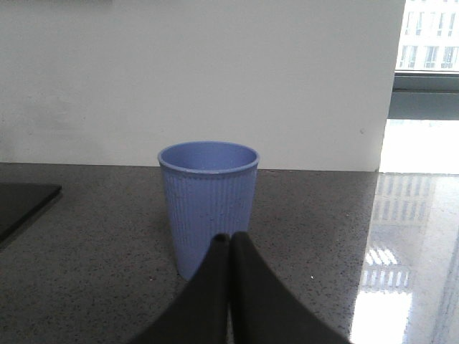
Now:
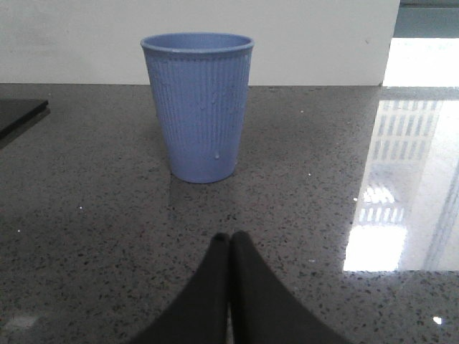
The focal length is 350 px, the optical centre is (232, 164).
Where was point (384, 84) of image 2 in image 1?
[380, 171]
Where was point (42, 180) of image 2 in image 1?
[54, 280]
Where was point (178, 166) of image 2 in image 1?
[185, 270]
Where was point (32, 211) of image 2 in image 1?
[44, 317]
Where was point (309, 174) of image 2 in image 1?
[312, 277]
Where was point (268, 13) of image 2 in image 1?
[270, 107]
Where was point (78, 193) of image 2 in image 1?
[88, 295]
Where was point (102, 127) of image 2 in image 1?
[112, 216]
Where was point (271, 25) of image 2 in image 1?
[273, 116]
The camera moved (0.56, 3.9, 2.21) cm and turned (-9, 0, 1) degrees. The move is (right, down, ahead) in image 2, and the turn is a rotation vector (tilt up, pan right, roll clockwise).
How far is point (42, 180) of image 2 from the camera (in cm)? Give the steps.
In image 1: (54, 280)
Lens distortion: small
With the camera's turn undone = (54, 280) rotated by (9, 0, -1) degrees = (62, 224)
Disparity in y = 224 − 180 = 44 px
Pixels from centre = 224 − 164 = 60 px
Depth = (focal length × move down − pixels from centre × move ahead) ÷ disparity = (350 × 3.9 − 60 × 2.21) ÷ 44 = (1365 − 132.6) ÷ 44 = 1232.4 ÷ 44 = 28.0 cm
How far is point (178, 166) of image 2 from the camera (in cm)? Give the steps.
In image 1: (185, 270)
Lens distortion: small
With the camera's turn undone = (185, 270) rotated by (9, 0, -1) degrees = (188, 213)
Disparity in y = 213 − 166 = 47 px
Pixels from centre = 213 − 164 = 49 px
Depth = (focal length × move down − pixels from centre × move ahead) ÷ disparity = (350 × 3.9 − 49 × 2.21) ÷ 47 = (1365 − 108.29) ÷ 47 = 1256.71 ÷ 47 = 26.7 cm
